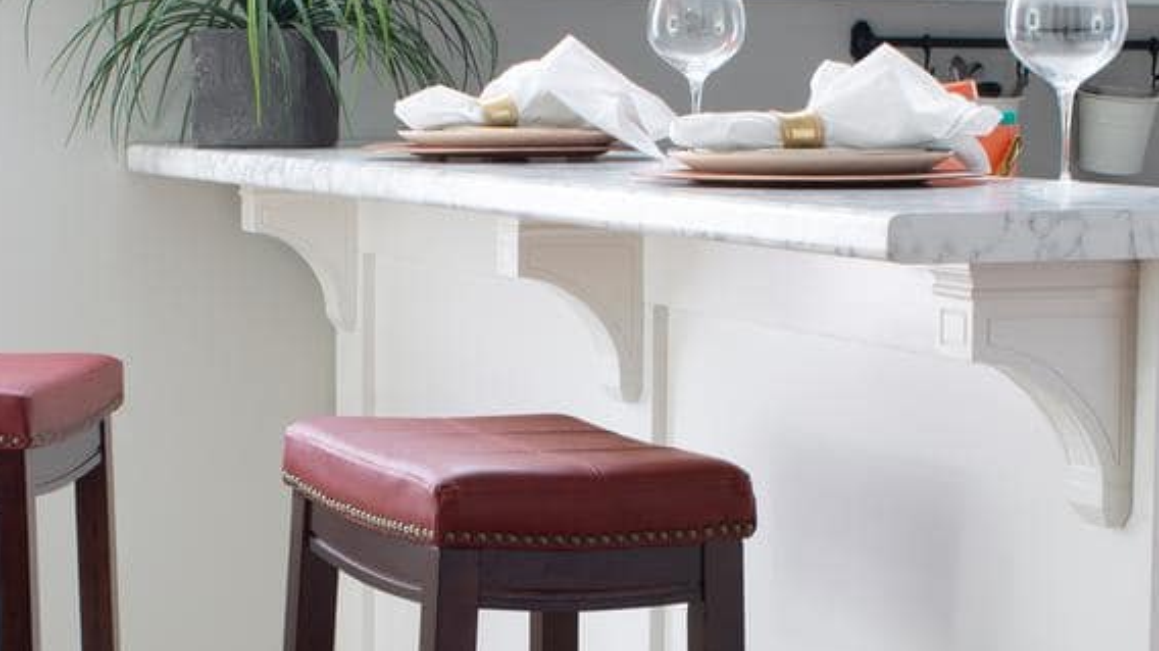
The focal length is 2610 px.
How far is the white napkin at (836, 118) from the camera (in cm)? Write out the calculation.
Opposite edges: (675, 120), (999, 118)
True size ≈ 29.6 cm
Apparent size = sqrt((999 - 675)^2 + (120 - 118)^2) = 324 px
Distance = focal length * true size / apparent size = 2610 * 29.6 / 324 = 238.4 cm
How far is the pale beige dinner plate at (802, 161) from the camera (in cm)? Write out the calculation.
Opposite edges: (672, 163), (965, 163)
True size ≈ 25.7 cm
Apparent size = 965 - 672 = 293 px
Distance = focal length * true size / apparent size = 2610 * 25.7 / 293 = 228.9 cm
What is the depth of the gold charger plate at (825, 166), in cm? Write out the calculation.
Opposite edges: (664, 168), (980, 168)
True size ≈ 28.2 cm
Apparent size = 980 - 664 = 316 px
Distance = focal length * true size / apparent size = 2610 * 28.2 / 316 = 232.9 cm
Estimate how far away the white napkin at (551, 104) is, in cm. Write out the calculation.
Opposite edges: (396, 102), (674, 113)
True size ≈ 31.4 cm
Apparent size = sqrt((674 - 396)^2 + (113 - 102)^2) = 278 px
Distance = focal length * true size / apparent size = 2610 * 31.4 / 278 = 294.8 cm
